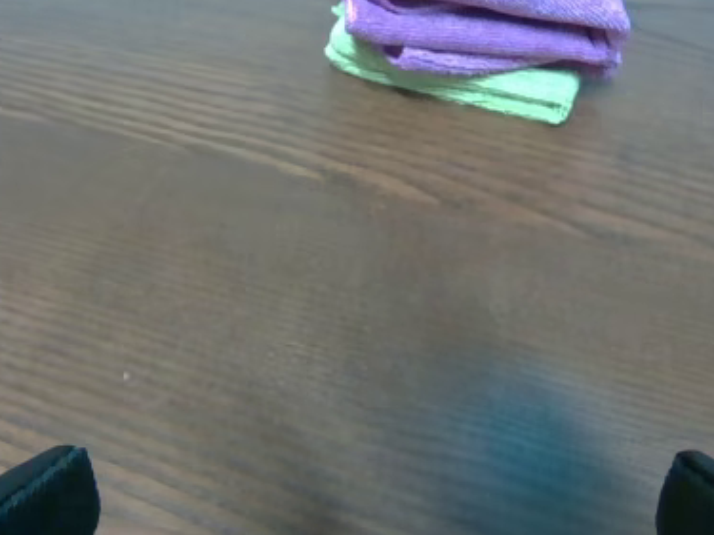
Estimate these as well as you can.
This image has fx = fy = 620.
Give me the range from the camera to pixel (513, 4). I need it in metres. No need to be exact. 0.31
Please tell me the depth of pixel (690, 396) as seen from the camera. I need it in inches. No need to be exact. 10
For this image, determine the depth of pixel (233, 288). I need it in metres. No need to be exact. 0.27
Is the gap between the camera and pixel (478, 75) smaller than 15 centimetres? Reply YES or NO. NO
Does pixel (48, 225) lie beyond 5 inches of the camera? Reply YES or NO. YES
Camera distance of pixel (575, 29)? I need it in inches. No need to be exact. 13
